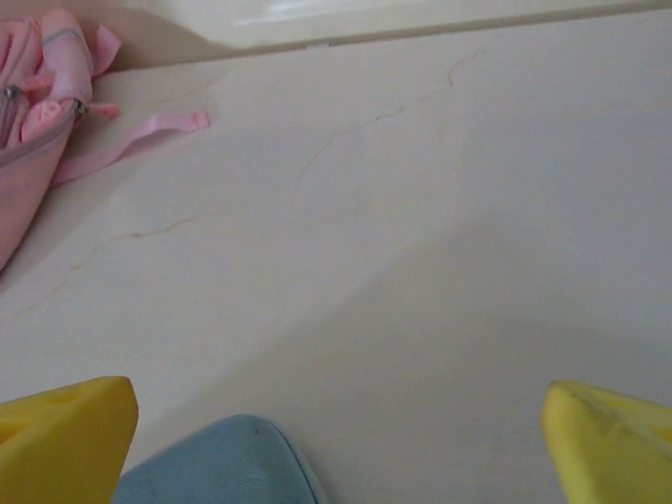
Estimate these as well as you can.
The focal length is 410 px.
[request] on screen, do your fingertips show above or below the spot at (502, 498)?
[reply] above
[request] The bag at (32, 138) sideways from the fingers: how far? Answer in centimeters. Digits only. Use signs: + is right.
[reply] -22.3
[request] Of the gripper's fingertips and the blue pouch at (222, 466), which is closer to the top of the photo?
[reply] the gripper's fingertips
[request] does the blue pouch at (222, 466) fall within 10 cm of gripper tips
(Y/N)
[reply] Y
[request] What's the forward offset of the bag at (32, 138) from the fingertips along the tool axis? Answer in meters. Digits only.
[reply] 0.231
